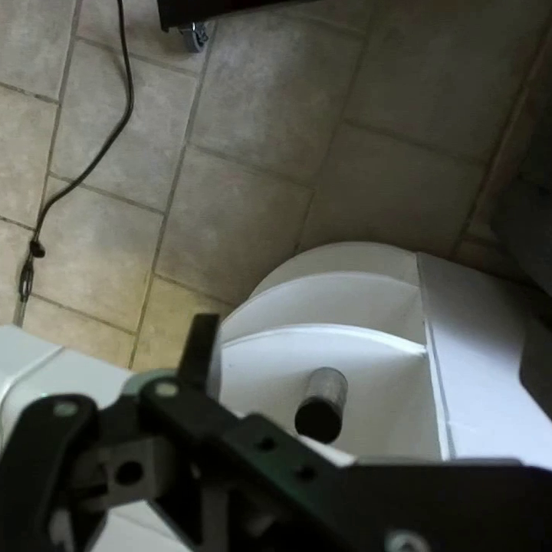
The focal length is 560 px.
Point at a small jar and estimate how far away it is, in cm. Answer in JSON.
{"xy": [325, 402], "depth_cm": 53.9}
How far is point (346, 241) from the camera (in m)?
1.12
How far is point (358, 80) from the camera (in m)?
1.05
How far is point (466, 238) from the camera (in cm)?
108.5
